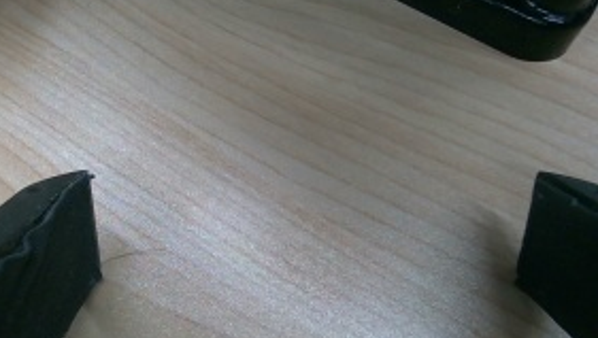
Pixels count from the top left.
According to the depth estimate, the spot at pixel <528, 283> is 10 centimetres from the camera.
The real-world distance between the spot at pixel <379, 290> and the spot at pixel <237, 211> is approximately 3 centimetres.
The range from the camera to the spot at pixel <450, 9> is 13 centimetres.
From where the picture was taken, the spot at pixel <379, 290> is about 10 centimetres away.
